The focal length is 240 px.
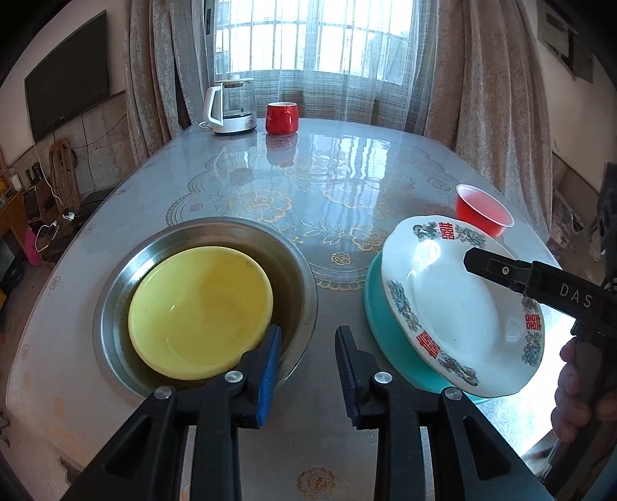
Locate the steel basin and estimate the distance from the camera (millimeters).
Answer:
(116, 293), 149 millimeters

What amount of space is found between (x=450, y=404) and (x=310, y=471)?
0.120m

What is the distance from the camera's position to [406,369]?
160 millimetres

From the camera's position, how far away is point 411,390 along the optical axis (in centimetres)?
6.9

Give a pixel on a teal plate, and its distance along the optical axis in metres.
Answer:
[376, 308], 0.197 metres

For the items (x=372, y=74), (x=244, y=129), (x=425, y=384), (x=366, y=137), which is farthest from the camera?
(x=372, y=74)

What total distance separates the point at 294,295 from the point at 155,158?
56.5 centimetres

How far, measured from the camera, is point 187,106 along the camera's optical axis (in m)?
0.754

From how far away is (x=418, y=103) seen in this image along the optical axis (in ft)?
2.756

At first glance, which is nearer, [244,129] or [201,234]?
[201,234]

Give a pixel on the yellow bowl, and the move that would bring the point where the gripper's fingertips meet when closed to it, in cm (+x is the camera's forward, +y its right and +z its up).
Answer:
[201,312], offset (6.1, -9.3, -0.3)

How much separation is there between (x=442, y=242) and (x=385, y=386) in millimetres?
208

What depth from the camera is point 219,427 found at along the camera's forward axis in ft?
0.173

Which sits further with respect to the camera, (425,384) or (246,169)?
(246,169)

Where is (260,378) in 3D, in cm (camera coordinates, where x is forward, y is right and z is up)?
(7.8, -1.7, -4.0)

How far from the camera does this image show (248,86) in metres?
0.503

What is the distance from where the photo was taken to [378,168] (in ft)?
1.460

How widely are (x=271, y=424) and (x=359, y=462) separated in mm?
70

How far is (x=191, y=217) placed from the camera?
0.295m

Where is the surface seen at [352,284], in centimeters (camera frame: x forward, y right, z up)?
(23.2, 4.5, -1.5)
